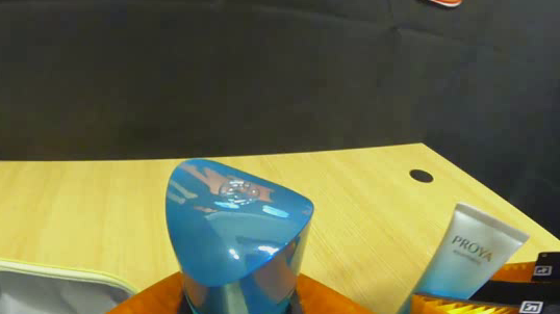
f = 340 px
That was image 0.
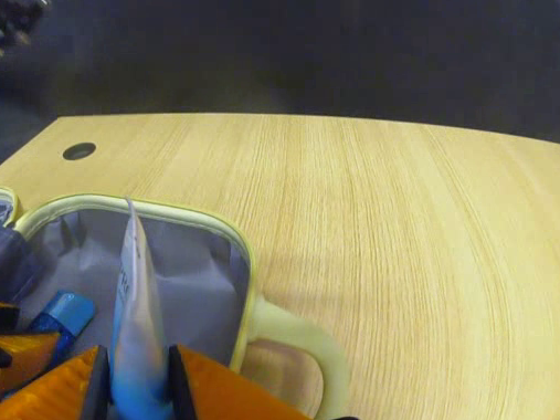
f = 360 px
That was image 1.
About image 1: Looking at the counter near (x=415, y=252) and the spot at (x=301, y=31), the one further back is the spot at (x=301, y=31).
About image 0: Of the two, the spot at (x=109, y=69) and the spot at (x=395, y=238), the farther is the spot at (x=395, y=238).
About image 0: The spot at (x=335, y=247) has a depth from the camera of forty-seven centimetres.
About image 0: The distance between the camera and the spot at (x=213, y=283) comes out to eight centimetres.
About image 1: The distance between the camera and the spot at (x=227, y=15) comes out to forty centimetres.
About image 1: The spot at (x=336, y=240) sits thirty-six centimetres from the camera.
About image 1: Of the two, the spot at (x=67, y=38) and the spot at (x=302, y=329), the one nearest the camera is the spot at (x=302, y=329).
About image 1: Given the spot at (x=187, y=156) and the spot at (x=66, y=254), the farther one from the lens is the spot at (x=187, y=156).
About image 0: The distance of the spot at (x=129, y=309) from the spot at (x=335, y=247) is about forty centimetres.
